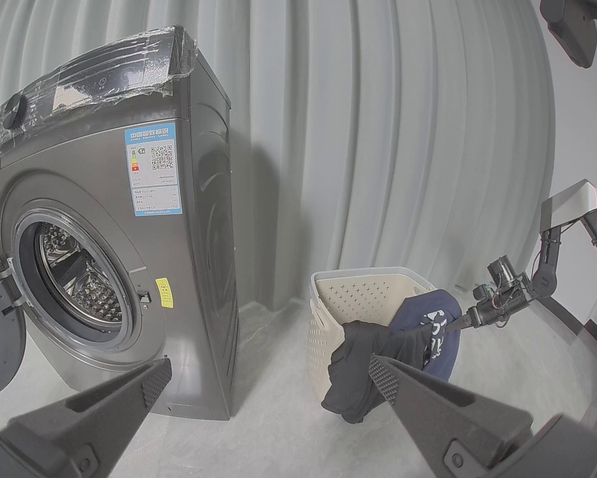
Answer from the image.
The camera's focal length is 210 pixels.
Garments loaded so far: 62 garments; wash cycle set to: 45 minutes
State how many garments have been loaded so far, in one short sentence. So far, 62 garments have been loaded.
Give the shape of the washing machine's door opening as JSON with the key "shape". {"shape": "round"}
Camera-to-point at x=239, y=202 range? roughly 30.7 inches
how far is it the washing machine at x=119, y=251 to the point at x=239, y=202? roughly 22.1 inches
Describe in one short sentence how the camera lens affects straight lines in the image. The wide-angle lens makes straight lines look curved, especially near the edges.
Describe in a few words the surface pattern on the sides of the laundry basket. Rows of small holes
